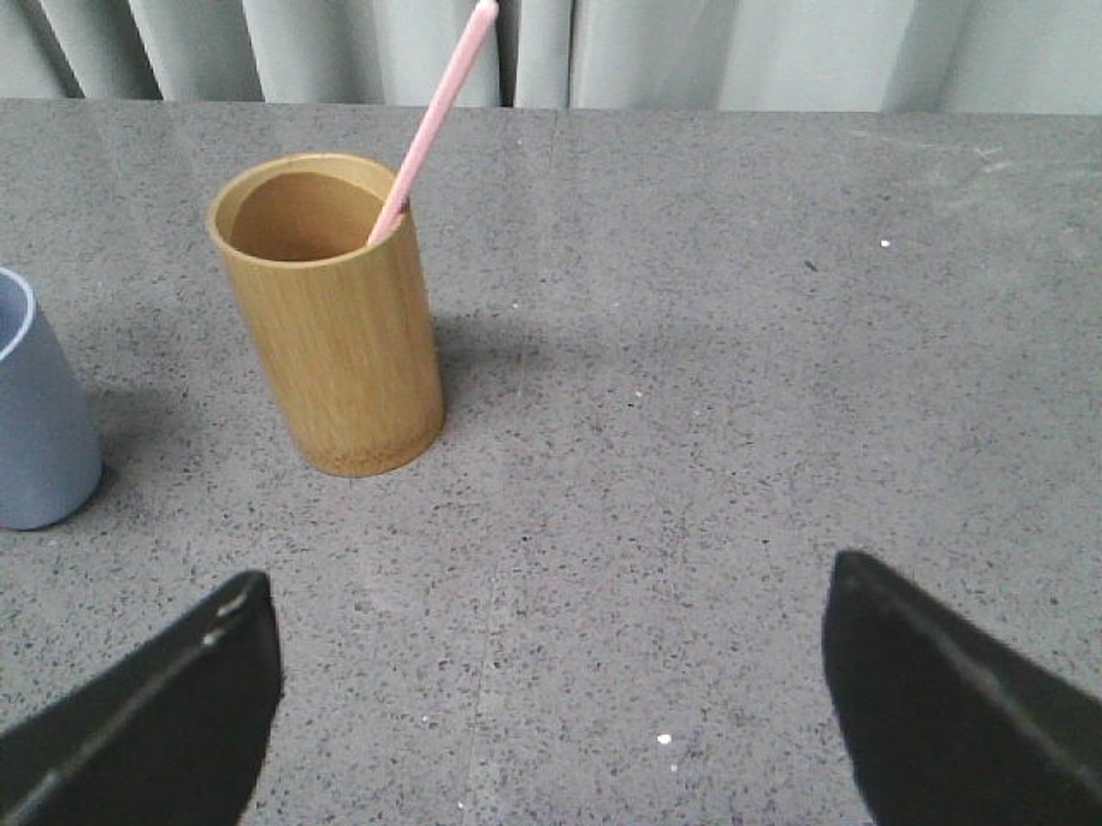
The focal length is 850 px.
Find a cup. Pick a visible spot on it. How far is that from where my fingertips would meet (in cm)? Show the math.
Where the fingertips would meet: pixel (567, 625), depth ~ 11.7 cm
Cup: pixel (334, 308), depth ~ 32.8 cm
Ahead = object depth - fingertip depth = 32.8 - 11.7 = 21.1 cm
Right of the fingertips ~ -8.4 cm
Down from the fingertips ~ -6.4 cm
Distance = sqrt(ahead**2 + right**2 + down**2) = sqrt(21.1**2 + (-8.4)**2 + (-6.4)**2) = 23.6 cm
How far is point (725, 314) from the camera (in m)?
0.489
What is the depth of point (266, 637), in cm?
10.5
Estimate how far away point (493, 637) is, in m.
0.350
